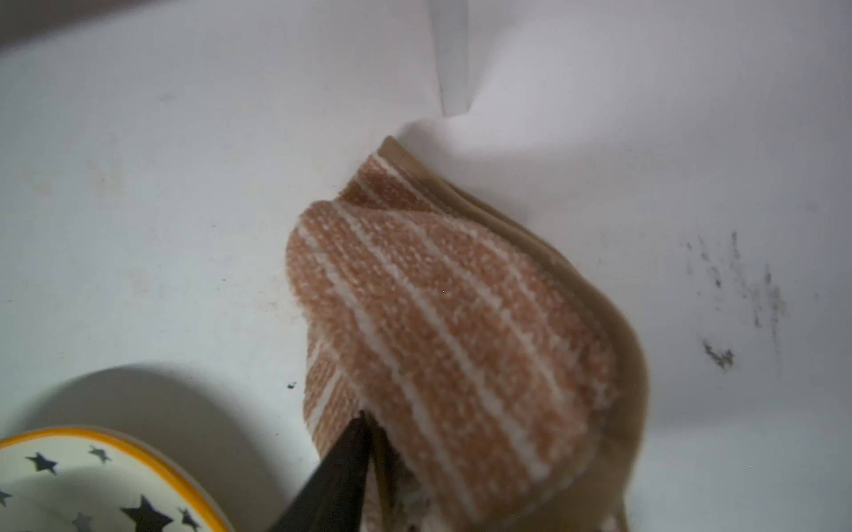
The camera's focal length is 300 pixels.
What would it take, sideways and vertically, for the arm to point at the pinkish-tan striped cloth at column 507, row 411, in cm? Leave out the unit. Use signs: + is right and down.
(2.0, -2.1)
